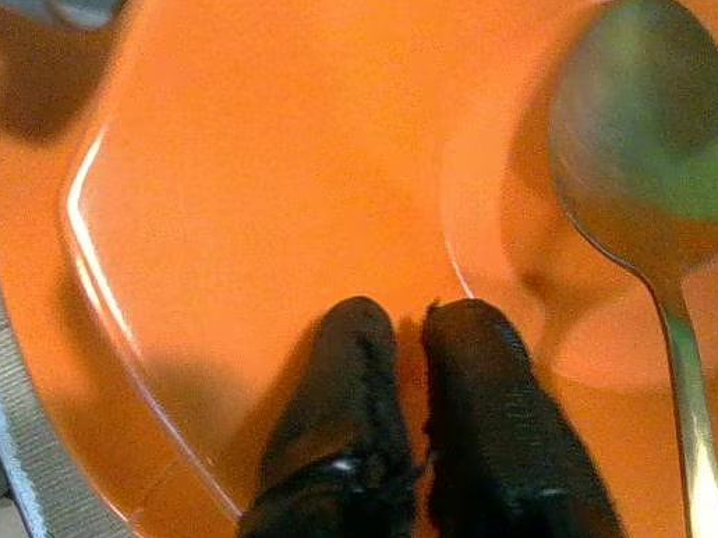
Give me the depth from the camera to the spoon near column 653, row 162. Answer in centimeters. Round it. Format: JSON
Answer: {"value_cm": 11}
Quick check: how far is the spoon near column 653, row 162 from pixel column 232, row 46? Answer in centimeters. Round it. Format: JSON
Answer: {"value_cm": 8}
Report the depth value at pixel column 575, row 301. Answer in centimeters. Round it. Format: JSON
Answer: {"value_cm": 12}
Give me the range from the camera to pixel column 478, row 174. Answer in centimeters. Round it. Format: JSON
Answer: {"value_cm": 13}
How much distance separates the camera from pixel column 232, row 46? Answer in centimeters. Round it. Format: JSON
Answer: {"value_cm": 10}
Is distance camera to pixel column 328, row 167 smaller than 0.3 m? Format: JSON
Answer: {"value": true}
